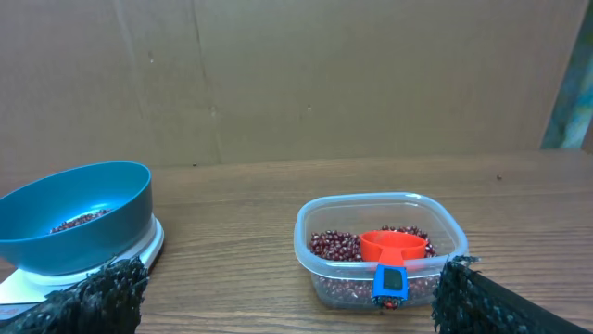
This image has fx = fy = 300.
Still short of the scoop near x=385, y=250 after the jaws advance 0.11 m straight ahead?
yep
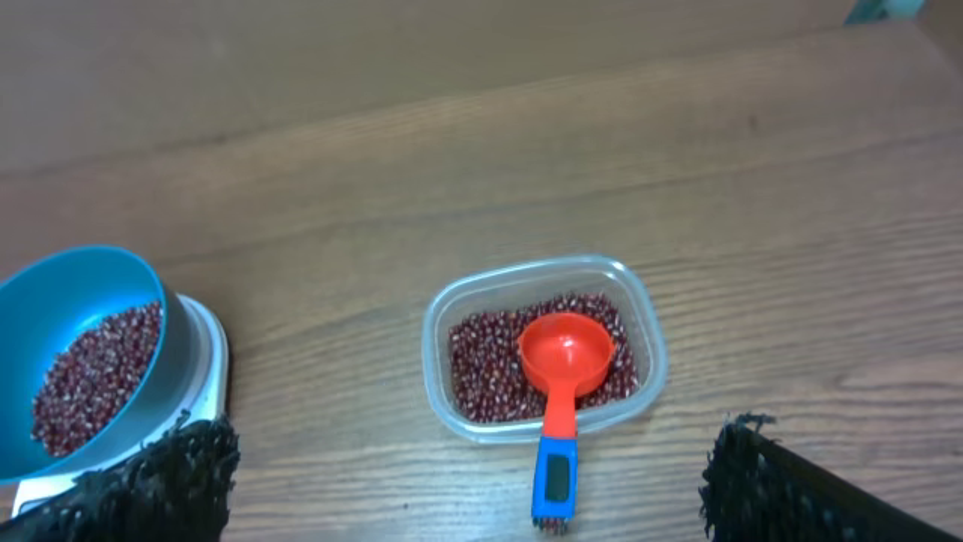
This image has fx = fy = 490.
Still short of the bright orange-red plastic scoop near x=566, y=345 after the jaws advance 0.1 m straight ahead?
yep
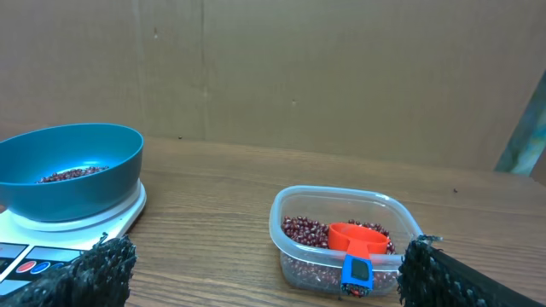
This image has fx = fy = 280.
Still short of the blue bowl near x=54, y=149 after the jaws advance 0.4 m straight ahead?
nope
